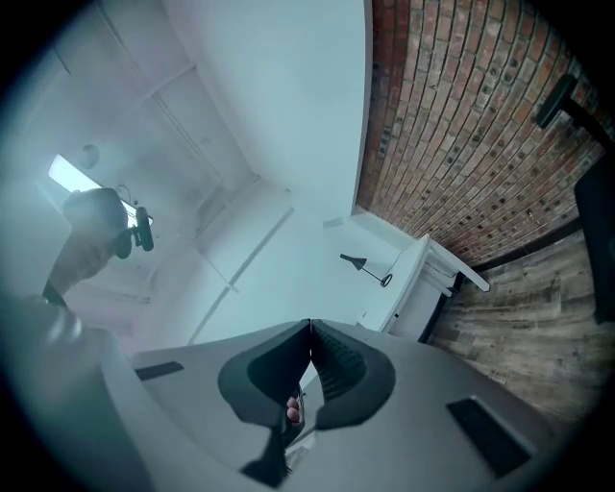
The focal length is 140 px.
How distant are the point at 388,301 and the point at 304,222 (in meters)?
1.176

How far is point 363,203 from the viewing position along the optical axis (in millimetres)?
1322

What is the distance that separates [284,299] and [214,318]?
92.6cm

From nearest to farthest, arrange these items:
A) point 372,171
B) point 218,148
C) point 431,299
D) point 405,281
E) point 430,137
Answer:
point 430,137
point 405,281
point 372,171
point 431,299
point 218,148

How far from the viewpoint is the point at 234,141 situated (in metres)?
1.433

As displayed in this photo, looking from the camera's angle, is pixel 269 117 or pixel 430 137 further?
pixel 269 117

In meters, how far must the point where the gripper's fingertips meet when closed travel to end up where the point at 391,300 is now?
0.903

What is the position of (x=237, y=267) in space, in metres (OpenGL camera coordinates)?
(-0.835, -0.235, -1.512)

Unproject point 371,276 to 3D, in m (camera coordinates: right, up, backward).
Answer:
(0.570, -0.285, -1.326)

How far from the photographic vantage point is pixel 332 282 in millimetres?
1367

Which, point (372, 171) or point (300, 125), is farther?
point (372, 171)

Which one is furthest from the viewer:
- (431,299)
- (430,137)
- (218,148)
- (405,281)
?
(218,148)

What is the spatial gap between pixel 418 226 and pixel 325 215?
0.876 metres

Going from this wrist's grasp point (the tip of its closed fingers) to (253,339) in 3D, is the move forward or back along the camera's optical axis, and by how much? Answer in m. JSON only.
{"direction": "back", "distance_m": 0.035}

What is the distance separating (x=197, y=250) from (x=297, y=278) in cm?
147.9

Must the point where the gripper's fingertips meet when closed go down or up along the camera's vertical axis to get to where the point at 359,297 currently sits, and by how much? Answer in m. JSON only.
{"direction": "down", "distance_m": 0.421}

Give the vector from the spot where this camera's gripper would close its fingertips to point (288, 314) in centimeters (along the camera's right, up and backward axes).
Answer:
(-22.1, -60.7, -121.4)

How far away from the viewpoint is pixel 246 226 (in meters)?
1.688

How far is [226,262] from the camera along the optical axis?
155.9 cm

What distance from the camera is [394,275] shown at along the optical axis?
1.073m

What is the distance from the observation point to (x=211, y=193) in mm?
1624

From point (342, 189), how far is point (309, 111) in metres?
0.627

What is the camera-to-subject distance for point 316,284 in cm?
138.1

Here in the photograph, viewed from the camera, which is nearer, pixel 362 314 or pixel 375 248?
pixel 362 314

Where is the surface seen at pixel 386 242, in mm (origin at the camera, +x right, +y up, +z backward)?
(696, 38, -1268)

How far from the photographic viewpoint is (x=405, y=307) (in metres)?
1.151

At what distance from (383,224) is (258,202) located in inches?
59.61
